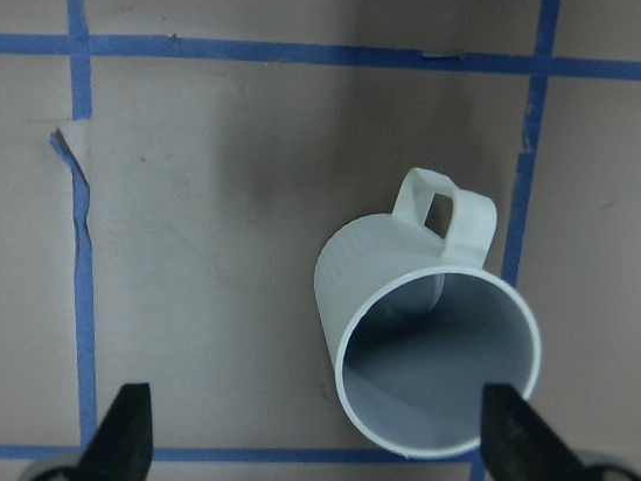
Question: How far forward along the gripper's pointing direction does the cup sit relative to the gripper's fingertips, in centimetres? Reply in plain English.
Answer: The forward offset of the cup from the gripper's fingertips along the tool axis is 14.3 cm.

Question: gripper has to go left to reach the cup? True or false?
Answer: false

